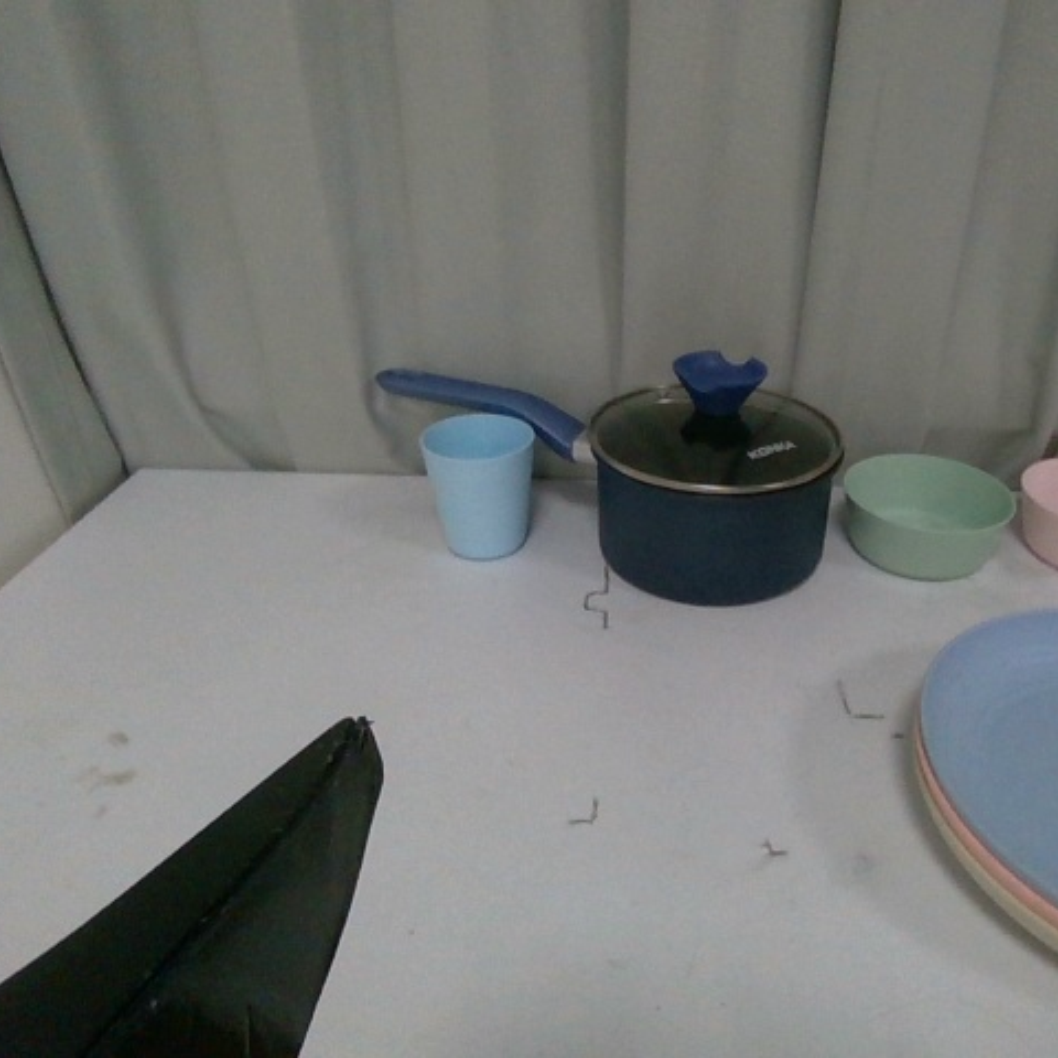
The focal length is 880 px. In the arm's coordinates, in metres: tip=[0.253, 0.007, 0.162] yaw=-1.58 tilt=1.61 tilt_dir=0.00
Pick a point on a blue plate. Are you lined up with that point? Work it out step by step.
Blue plate: pixel (1023, 693)
Where the gripper would land, going straight down: below the picture
Offset right in the picture: about 0.210 m
Offset up in the picture: about 0.309 m
Picture right, in the arm's axes = (cos(yaw), sin(yaw)) = (cos(-1.58), sin(-1.58)) = (-0.009, -1.000)
Picture up, in the arm's axes = (-sin(yaw), cos(yaw)) = (1.000, -0.009)
Move = offset right * picture right + offset up * picture up = 0.210 * (-0.009, -1.000) + 0.309 * (1.000, -0.009) = (0.307, -0.213) m
Target = tip + move = (0.253, 0.007) + (0.307, -0.213) = (0.560, -0.206) m
Length of the move = sqrt(0.307^2 + (-0.213)^2) = 0.374 m
Lined up (within 0.02 m)? 0.374 >= 0.02, so no
